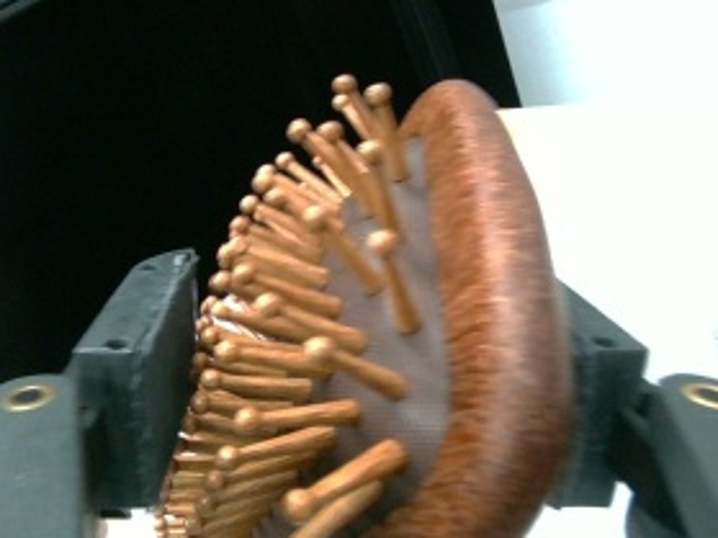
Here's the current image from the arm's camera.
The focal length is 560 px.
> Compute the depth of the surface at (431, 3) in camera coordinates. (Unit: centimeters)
140cm
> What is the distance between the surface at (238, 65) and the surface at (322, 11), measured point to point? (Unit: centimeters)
27cm
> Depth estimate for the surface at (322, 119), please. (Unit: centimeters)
146cm
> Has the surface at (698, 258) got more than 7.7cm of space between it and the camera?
yes
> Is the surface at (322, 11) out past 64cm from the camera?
yes
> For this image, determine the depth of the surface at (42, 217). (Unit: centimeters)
110cm
